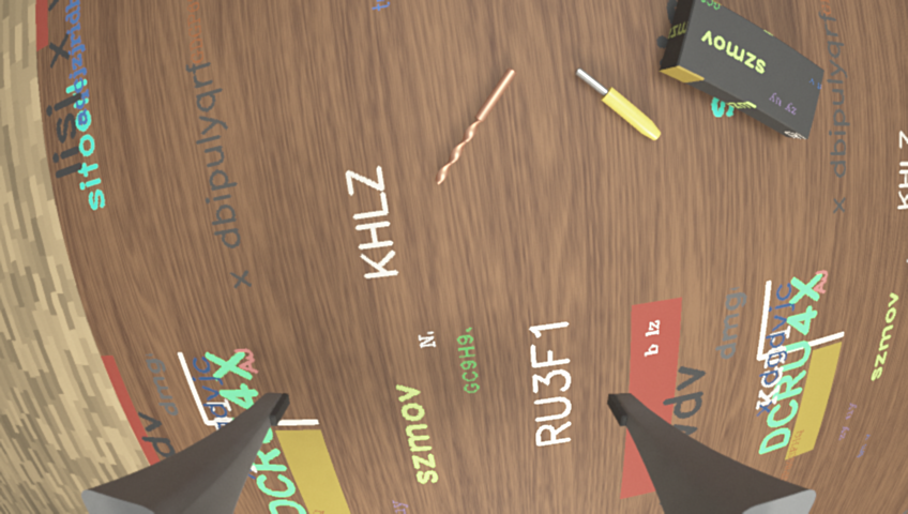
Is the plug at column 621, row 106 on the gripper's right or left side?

right

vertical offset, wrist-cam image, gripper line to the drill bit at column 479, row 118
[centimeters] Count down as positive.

-9.3

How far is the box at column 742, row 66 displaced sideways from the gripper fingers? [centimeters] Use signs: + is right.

14.1

